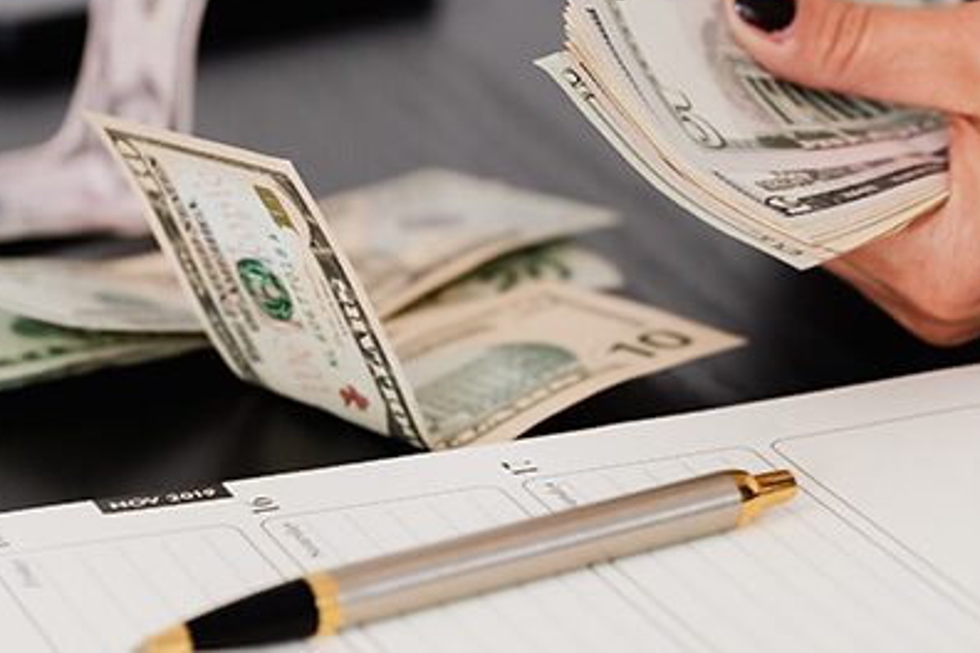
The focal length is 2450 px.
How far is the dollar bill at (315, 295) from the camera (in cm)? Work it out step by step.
Edge pixels: (95, 116), (710, 357)
Actual span ≈ 20.5 cm
Span in the image = √((710 − 95)² + (357 − 116)²) = 661 px
Distance from the camera = focal length × actual span ÷ span in the image = 2450 × 20.5 ÷ 661 = 76.0 cm
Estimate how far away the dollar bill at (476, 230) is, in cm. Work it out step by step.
Edge pixels: (377, 308), (616, 212)
Actual span ≈ 9.5 cm
Span in the image = √((616 − 377)² + (308 − 212)²) = 258 px
Distance from the camera = focal length × actual span ÷ span in the image = 2450 × 9.5 ÷ 258 = 90.2 cm
